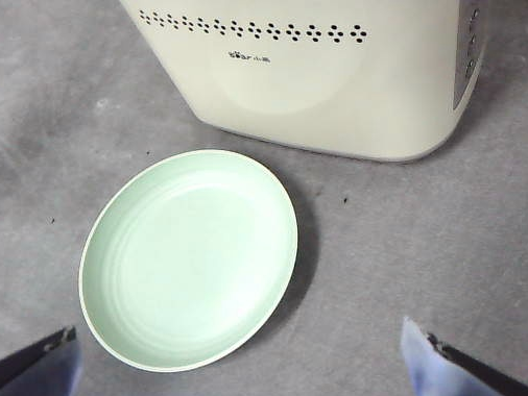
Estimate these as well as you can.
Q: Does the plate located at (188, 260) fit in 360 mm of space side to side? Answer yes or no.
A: yes
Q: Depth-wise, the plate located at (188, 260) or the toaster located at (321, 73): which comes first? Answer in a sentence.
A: Looking at the plate located at (188, 260) and the toaster located at (321, 73), the camera sits closer to the toaster.
